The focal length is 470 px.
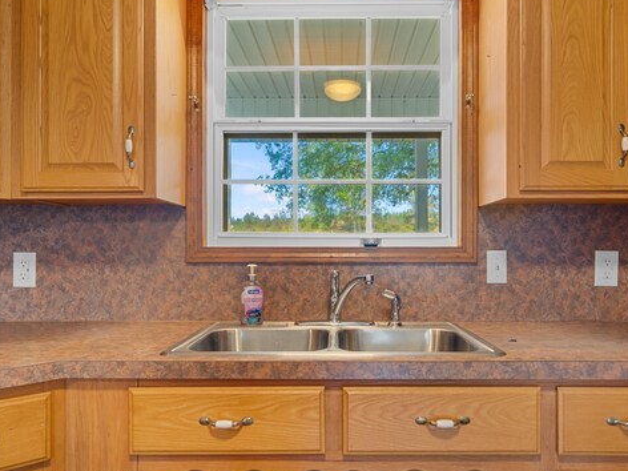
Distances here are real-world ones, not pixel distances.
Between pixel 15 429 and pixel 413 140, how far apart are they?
1.52 metres

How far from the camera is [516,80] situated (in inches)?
54.8

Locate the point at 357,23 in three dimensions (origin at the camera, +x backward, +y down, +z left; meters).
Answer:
(-1.85, -0.83, -0.17)

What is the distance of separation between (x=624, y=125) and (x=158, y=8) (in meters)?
1.46

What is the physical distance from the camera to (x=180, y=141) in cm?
172

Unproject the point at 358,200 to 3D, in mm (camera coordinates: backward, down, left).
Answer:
(-1833, -137, -176)

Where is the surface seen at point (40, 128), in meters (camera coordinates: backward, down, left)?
(-1.47, -0.32, 0.82)

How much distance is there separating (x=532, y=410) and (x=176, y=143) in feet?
4.50

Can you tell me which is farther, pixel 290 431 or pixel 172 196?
pixel 172 196

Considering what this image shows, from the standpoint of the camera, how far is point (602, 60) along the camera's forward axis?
1.37 meters

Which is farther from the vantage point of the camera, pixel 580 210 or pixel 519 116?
pixel 580 210

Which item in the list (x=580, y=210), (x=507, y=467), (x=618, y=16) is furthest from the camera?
(x=580, y=210)

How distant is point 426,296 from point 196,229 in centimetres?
89

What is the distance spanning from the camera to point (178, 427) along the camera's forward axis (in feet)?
3.75

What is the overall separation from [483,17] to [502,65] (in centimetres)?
33

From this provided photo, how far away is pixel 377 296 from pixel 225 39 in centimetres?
115

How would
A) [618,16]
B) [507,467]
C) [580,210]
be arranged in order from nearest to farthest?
[507,467], [618,16], [580,210]

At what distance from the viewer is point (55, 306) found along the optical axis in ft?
5.85

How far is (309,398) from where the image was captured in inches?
44.7

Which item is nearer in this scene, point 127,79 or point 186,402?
point 186,402

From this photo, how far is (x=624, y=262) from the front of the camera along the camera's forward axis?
1676 mm

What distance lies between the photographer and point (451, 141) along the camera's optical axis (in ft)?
5.79

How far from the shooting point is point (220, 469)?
115 cm
